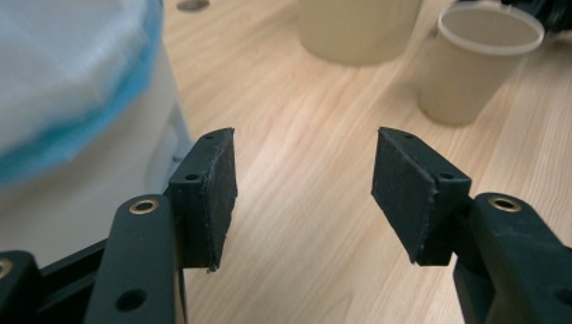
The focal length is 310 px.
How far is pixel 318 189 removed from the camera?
241 mm

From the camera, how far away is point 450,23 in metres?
0.259

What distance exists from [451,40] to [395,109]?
85 mm

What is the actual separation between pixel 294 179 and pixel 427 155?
0.533ft

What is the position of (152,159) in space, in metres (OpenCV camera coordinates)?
(-0.076, -0.001, 0.174)

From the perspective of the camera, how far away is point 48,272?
0.214 feet

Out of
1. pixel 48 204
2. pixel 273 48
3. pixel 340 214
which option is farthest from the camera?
pixel 273 48

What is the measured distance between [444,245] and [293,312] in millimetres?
129

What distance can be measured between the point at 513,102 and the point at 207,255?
1.120 ft

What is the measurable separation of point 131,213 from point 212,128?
0.222 meters

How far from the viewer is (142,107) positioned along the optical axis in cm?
15.6

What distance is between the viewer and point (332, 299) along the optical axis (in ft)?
0.620

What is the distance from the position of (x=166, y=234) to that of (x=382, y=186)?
0.075m

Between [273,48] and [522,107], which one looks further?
[273,48]

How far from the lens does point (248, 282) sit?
196mm

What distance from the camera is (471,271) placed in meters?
0.072

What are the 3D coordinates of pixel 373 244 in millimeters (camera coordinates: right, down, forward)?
(60, 57, 211)

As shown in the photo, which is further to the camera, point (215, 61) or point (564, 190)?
point (215, 61)

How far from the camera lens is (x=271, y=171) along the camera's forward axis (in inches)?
9.95

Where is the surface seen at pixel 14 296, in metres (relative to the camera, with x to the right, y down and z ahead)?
(-0.048, 0.024, 0.053)

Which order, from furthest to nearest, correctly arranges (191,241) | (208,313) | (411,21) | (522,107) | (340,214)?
(411,21), (522,107), (340,214), (208,313), (191,241)

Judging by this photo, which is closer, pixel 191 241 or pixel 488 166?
pixel 191 241

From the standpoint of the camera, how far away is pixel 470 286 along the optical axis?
6.9 centimetres
